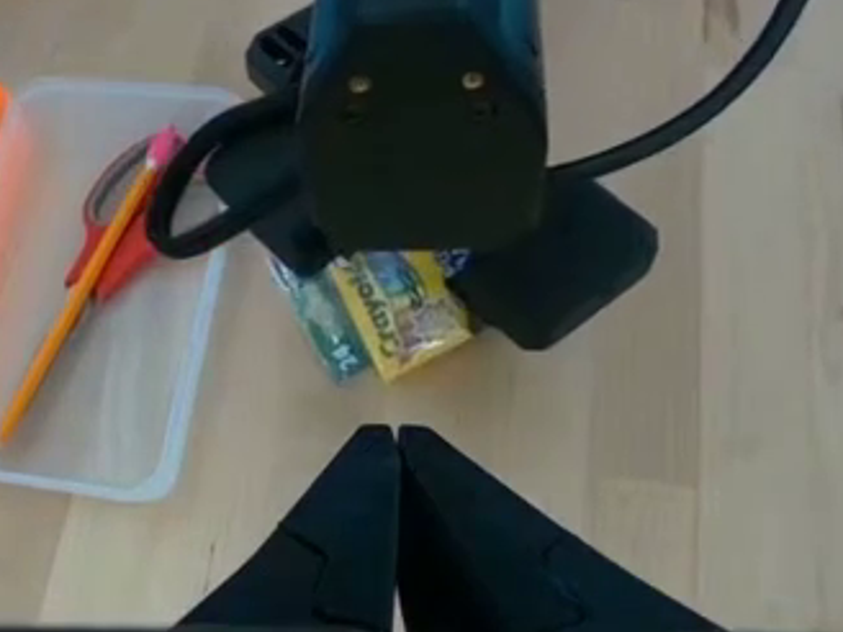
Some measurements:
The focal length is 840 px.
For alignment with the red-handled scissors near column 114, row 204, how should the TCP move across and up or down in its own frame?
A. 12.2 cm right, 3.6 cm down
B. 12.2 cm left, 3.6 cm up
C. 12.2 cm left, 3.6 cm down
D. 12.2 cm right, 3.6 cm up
C.
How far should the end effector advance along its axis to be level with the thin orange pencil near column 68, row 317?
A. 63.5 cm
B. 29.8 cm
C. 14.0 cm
B.
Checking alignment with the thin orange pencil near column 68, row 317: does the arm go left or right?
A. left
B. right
A.
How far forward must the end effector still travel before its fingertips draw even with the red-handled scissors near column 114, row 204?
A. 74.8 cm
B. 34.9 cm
B.
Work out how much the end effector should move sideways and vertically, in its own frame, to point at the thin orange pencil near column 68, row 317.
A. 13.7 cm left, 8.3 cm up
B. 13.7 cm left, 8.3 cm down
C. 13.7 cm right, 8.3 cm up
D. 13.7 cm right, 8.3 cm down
B.
